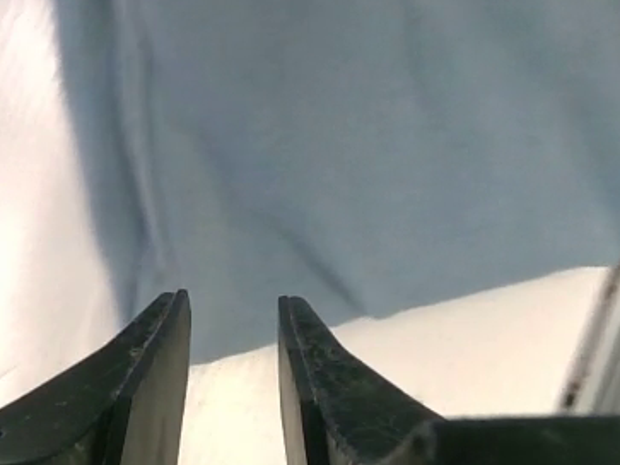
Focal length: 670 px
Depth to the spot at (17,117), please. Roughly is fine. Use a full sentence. The distance between the lens and the spot at (17,117) is 211 mm.
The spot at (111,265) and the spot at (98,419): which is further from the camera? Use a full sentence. When the spot at (111,265) and the spot at (98,419) are compared by camera distance, the farther is the spot at (111,265).
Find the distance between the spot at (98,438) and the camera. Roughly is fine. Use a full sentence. The spot at (98,438) has a depth from the camera of 72 mm.
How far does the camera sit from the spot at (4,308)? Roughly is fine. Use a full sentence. Looking through the camera, the spot at (4,308) is about 212 mm away.
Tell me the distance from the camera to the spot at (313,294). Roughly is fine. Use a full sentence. The camera is separated from the spot at (313,294) by 225 mm.
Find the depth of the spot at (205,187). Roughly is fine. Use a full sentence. Relative to the camera, the spot at (205,187) sits at a depth of 206 mm.
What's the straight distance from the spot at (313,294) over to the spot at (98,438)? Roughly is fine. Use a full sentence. distance from the spot at (313,294) to the spot at (98,438) is roughly 155 mm
